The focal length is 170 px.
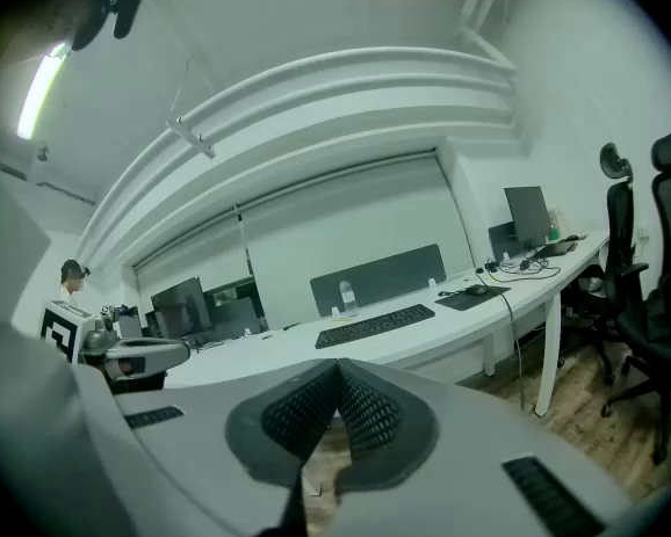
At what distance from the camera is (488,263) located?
29.98 inches

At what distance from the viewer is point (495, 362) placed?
99.3cm

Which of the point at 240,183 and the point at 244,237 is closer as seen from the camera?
the point at 240,183

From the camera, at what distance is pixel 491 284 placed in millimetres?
600

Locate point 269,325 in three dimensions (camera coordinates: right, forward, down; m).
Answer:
(-0.528, 1.329, 0.454)

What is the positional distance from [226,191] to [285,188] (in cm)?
45.7

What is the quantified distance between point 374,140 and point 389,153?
19.9 centimetres

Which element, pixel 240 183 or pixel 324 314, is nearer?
pixel 324 314

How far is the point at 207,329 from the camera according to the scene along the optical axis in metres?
0.948

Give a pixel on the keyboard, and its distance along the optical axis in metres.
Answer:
(373, 325), 0.627 metres

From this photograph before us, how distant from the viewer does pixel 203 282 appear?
4.650 ft

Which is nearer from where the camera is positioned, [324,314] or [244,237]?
[324,314]

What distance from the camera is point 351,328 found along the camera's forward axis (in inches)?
25.65

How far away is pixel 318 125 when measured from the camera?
1037 millimetres

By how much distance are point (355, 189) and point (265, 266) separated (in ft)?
3.068

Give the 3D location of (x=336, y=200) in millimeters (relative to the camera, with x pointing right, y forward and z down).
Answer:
(2, 1317, -534)

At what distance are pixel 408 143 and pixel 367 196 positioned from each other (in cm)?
53.4

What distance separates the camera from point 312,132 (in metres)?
1.085
